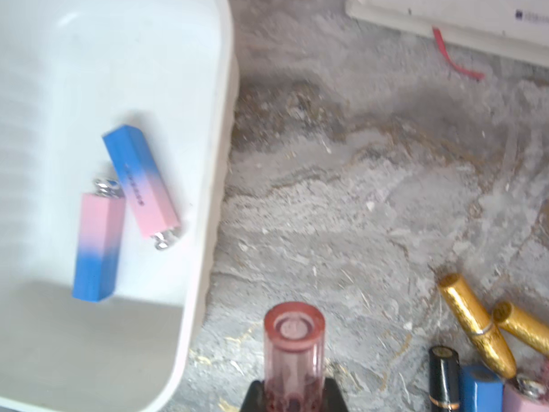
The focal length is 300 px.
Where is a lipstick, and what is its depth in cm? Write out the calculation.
Location: (484, 334)
Opposite edges: (447, 276), (511, 378)
Size in the image = sqrt((511 - 447)^2 + (378 - 276)^2) = 120 px
Real size: about 7.7 cm
Distance = focal length * real size / size in the image = 300 * 7.7 / 120 = 19.2 cm
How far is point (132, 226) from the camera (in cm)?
22.3
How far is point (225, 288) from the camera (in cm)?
22.6
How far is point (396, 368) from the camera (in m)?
0.225
